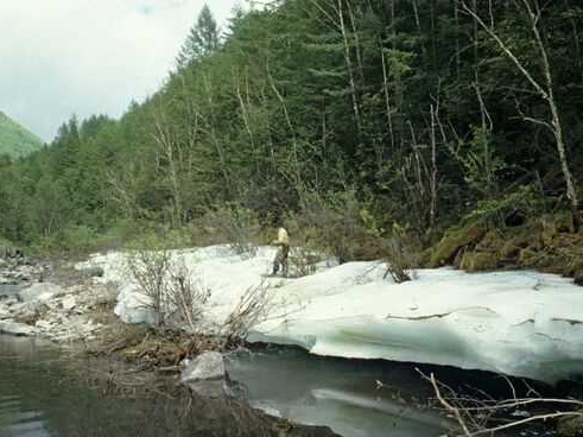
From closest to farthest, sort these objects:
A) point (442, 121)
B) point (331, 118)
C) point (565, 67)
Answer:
point (565, 67) < point (442, 121) < point (331, 118)

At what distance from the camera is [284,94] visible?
27.2 m

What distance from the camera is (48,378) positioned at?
8.73 metres

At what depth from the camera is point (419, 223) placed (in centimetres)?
1397

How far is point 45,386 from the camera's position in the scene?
27.0 ft

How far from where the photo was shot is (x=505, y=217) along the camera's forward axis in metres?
11.6

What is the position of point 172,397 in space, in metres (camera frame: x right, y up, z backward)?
(-1.68, -2.52, -7.63)

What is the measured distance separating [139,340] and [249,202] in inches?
548

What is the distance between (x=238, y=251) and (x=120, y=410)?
10752 mm

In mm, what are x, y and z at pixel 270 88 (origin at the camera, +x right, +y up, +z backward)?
(-1128, 6811, -28431)

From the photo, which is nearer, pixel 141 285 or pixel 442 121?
pixel 141 285

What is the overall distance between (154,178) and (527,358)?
33.0 metres

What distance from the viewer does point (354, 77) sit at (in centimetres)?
2059

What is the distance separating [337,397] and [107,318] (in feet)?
24.0

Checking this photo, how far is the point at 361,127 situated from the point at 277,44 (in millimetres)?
10054

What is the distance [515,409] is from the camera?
6.69 metres

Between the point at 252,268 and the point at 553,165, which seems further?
the point at 252,268

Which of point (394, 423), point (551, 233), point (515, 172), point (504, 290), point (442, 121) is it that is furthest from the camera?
point (442, 121)

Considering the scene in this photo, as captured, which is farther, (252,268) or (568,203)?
(252,268)

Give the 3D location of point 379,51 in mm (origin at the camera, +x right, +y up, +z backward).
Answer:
(2960, 5634, -18448)

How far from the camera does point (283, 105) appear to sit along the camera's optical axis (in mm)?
24563

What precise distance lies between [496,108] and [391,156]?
407 centimetres

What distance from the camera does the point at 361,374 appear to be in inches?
335
